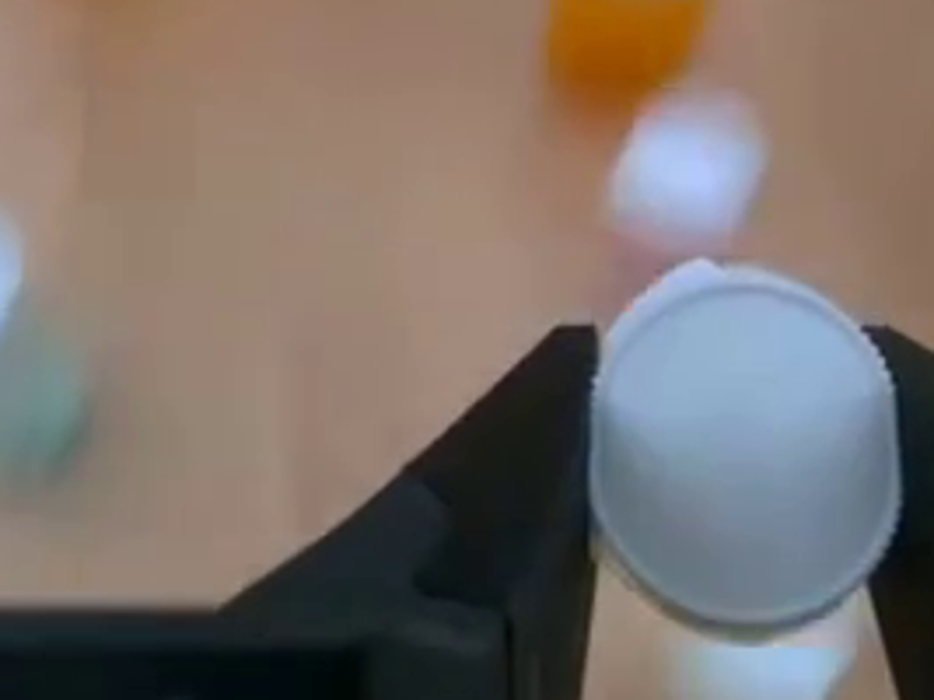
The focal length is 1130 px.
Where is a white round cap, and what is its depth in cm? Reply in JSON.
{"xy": [743, 446], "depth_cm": 9.2}
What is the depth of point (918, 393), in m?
0.092
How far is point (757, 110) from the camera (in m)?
0.330
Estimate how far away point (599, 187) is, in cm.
30.4
